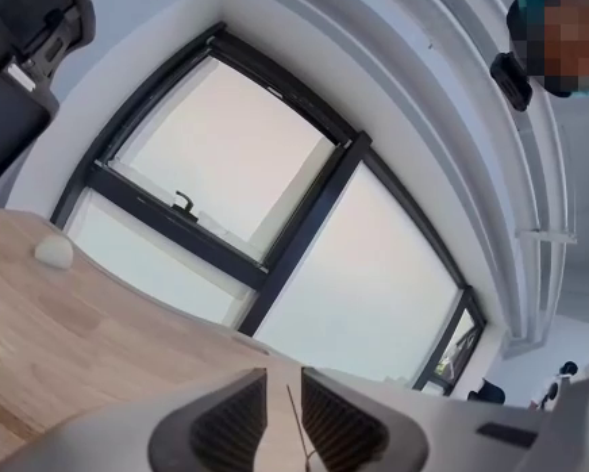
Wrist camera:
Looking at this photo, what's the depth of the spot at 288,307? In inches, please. 36.2
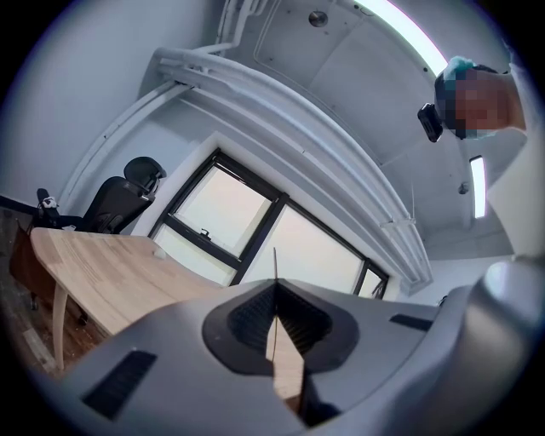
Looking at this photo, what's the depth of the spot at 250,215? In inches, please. 50.6
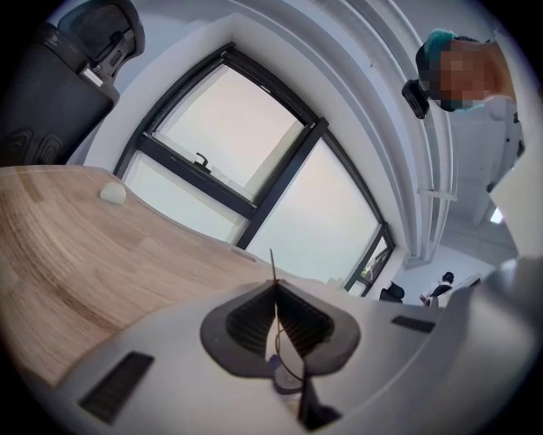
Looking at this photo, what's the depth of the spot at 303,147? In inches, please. 31.2
